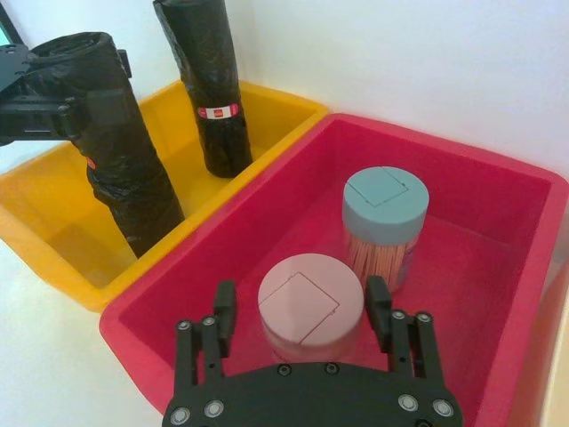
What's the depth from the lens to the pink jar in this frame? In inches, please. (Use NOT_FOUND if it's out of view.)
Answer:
approx. 6.1 inches
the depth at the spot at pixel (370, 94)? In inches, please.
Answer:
approx. 11.1 inches
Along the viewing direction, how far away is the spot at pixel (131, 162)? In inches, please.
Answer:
approx. 9.2 inches
